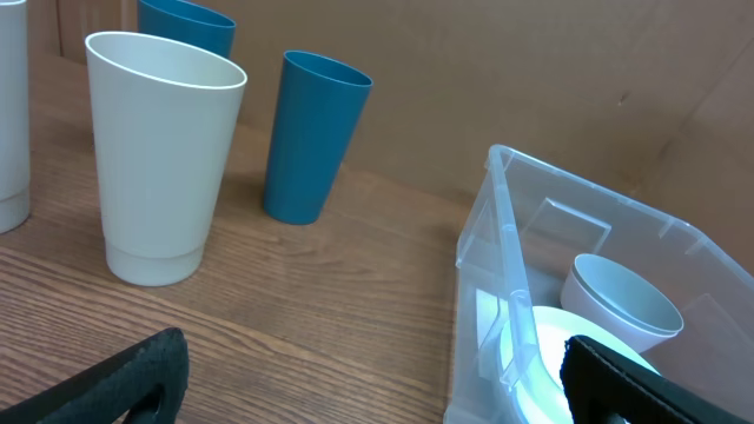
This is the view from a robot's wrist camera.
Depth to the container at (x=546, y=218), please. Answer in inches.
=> About 19.3 in from the camera.
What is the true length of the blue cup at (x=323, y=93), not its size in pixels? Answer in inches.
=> Probably 7.1 in.
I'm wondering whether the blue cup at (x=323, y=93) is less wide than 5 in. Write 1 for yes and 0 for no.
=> 1
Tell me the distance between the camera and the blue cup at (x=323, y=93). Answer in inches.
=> About 13.4 in.
